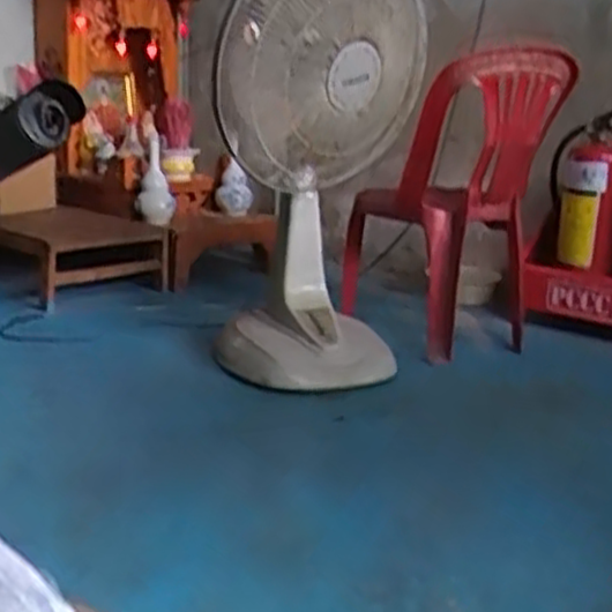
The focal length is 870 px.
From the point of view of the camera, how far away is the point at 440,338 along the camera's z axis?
65.33 inches

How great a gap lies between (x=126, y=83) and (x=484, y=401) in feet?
4.117

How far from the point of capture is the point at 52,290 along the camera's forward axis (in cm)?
177.8

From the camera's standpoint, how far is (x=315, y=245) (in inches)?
61.65

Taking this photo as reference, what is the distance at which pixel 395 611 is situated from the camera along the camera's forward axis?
912 mm

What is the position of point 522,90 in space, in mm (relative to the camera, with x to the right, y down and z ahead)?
(353, -352, 1414)

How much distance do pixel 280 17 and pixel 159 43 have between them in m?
0.962

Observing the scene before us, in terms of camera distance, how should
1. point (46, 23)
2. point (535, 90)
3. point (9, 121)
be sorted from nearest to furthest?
point (9, 121) < point (535, 90) < point (46, 23)

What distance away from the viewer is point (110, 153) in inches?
83.03

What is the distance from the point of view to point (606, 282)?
1.750 m

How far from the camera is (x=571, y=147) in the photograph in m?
1.649

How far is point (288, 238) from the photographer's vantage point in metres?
1.539

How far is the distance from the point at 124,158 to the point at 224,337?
0.659 meters

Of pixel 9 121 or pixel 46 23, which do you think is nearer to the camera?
pixel 9 121

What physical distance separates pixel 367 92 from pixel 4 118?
527mm

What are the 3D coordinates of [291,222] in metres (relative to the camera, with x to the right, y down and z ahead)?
(-0.025, -0.147, 1.541)

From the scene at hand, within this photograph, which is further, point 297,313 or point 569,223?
point 569,223

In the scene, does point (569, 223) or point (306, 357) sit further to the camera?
point (569, 223)

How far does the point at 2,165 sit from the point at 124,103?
986 millimetres

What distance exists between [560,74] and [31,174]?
1.267m

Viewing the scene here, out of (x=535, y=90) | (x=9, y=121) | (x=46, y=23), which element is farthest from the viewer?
(x=46, y=23)

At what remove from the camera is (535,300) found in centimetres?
182.9

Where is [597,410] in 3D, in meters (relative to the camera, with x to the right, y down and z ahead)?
(0.505, 0.181, 1.493)
